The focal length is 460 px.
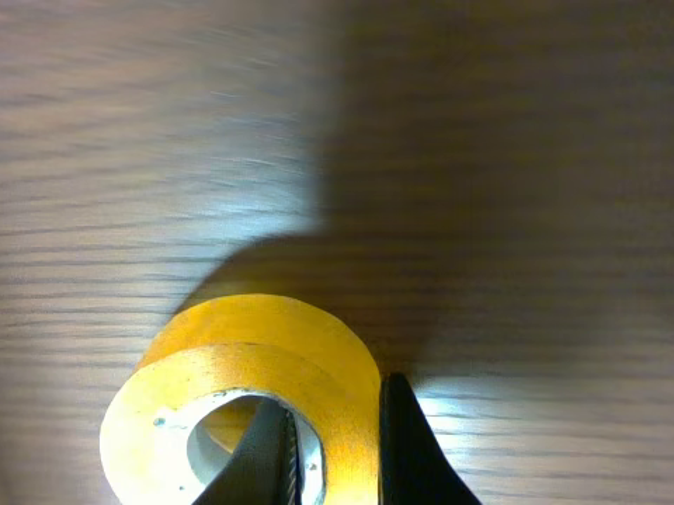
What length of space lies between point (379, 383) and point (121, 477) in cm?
5.6

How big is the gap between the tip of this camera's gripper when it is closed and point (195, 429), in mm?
31

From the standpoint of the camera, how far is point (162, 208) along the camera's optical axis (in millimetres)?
94

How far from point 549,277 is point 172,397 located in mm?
75

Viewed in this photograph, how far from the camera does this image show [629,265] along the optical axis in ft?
0.270

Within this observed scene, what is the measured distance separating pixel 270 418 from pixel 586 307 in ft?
0.205

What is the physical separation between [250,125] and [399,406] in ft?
0.187

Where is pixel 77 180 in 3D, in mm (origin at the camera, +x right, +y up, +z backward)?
(-54, 15, -94)

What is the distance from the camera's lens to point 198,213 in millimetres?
93

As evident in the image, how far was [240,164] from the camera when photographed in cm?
8.8

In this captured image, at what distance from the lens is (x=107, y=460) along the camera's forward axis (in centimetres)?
9.2

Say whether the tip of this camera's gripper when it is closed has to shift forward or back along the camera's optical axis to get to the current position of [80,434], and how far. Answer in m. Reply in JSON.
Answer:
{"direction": "forward", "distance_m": 0.026}

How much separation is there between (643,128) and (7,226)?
0.421 feet

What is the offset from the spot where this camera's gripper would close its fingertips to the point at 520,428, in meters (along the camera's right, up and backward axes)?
(0.039, -0.004, -0.004)

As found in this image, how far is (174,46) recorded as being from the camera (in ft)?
0.268

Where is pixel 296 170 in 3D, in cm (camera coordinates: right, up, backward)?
(-0.8, 1.6, -8.6)

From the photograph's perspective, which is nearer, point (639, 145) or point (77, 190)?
point (639, 145)

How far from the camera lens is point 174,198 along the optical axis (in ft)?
0.303

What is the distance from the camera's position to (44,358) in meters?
0.114

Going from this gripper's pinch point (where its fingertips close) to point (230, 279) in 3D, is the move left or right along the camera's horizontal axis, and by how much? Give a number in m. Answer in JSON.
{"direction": "left", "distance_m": 0.023}

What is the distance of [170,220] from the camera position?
0.094 metres

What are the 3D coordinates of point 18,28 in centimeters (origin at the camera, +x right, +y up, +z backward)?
(-6.0, 4.2, -8.5)

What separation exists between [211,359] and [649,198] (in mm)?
82
